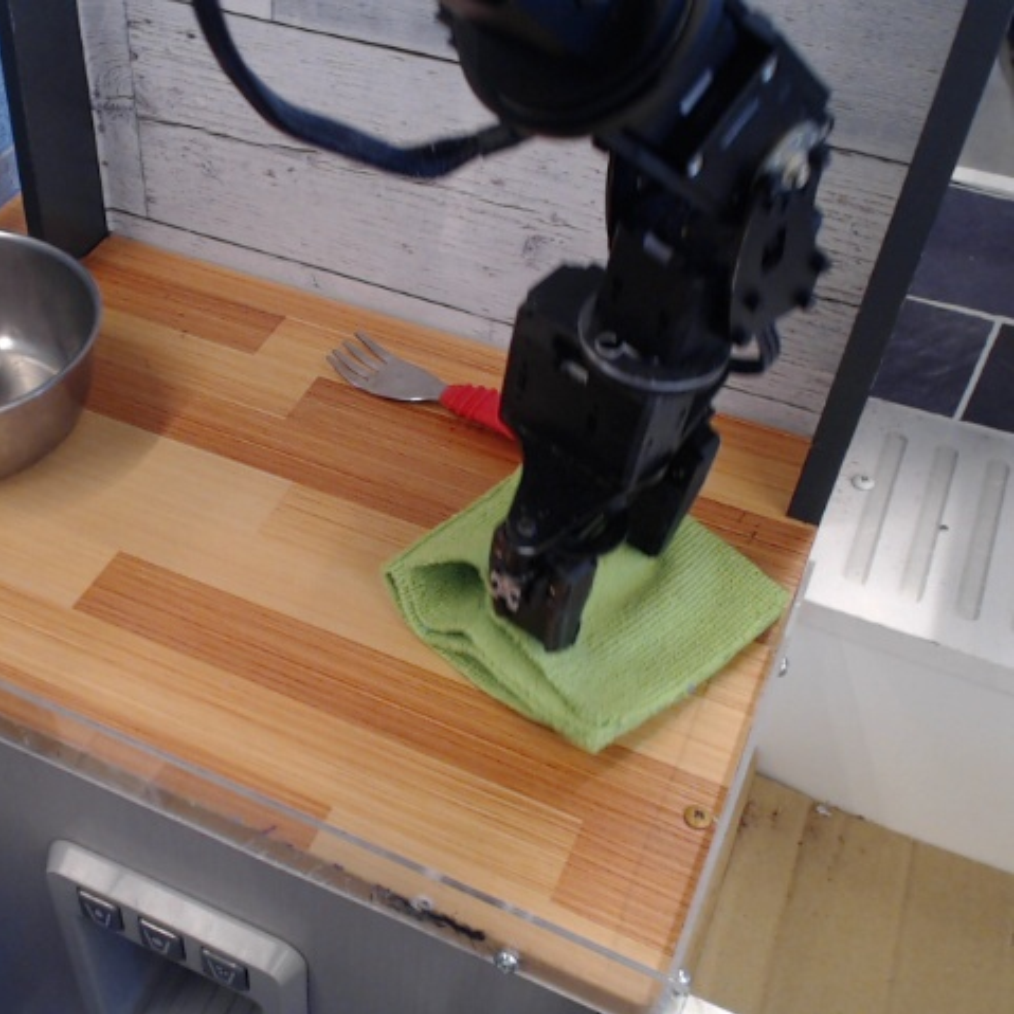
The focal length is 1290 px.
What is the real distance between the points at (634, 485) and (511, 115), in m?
0.156
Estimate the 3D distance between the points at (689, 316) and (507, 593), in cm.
9.6
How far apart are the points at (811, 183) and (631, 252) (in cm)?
4.6
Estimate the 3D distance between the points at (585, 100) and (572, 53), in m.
0.009
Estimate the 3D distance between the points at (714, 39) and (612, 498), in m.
0.143
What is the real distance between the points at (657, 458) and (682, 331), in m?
0.059
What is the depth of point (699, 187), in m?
0.269
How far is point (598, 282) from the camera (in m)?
0.355
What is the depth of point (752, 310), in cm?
31.4
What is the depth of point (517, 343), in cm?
35.9
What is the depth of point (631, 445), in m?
0.350
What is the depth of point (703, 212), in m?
0.278
